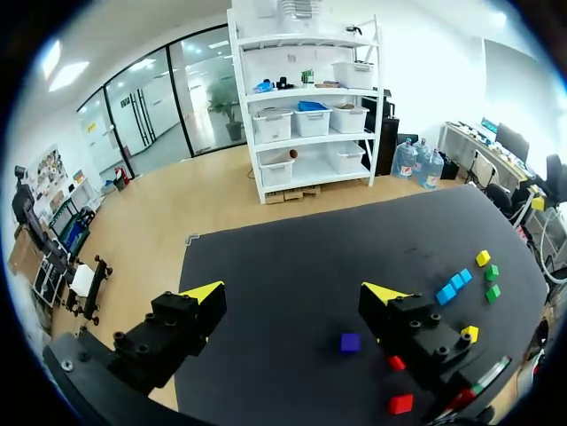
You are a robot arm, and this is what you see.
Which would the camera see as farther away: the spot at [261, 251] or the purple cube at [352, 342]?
It would be the spot at [261, 251].
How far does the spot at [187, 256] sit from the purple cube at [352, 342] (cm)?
~40.8 cm
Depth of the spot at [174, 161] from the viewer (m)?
The spot at [174, 161] sits about 2.808 m away.
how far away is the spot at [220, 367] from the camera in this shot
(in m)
Roughly 0.222 m from the viewpoint.
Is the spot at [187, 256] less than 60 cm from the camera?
Yes
